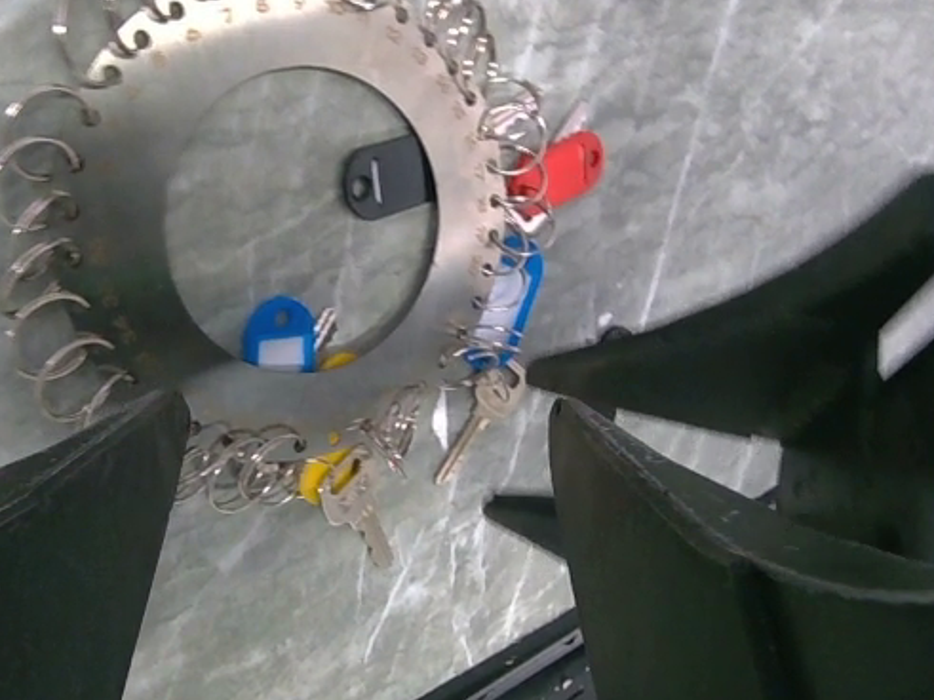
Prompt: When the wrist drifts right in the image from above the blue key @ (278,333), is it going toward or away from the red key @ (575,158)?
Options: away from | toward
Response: toward

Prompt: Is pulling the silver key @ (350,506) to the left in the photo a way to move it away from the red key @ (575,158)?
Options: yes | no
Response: yes

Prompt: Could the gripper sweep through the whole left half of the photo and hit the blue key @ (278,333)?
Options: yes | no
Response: yes

